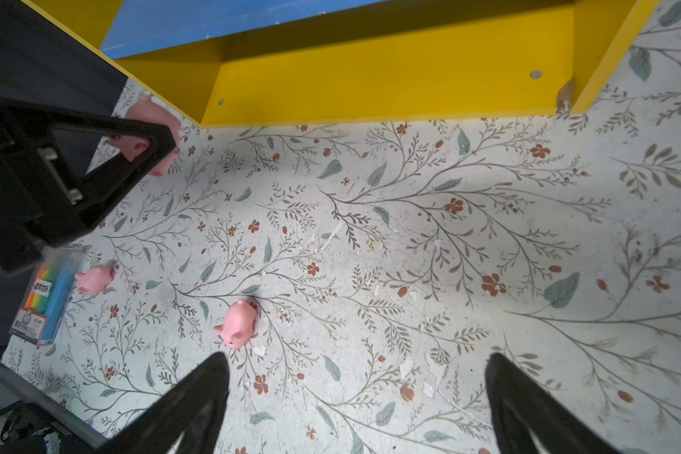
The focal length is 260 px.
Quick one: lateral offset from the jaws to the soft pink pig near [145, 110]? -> Left: 14.5 centimetres
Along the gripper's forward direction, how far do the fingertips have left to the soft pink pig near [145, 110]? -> Roughly 13.2 centimetres
